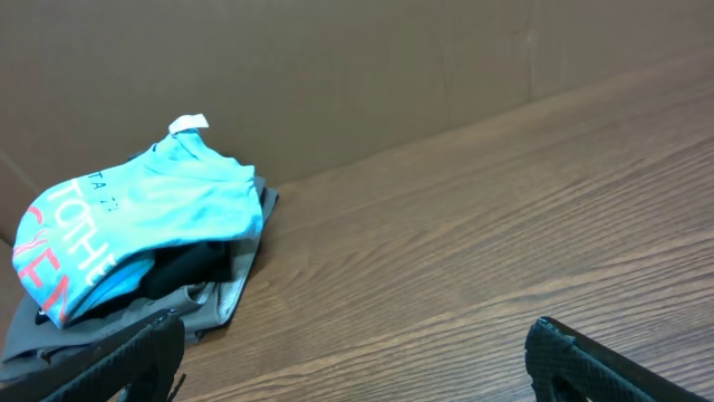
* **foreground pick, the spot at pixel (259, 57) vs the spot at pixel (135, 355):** The spot at pixel (135, 355)
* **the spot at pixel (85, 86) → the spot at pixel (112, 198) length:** 9 inches
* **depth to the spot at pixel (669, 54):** 24 inches
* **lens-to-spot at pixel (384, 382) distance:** 10 inches
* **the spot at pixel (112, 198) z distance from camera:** 16 inches
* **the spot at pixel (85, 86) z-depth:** 20 inches
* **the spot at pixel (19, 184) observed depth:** 22 inches
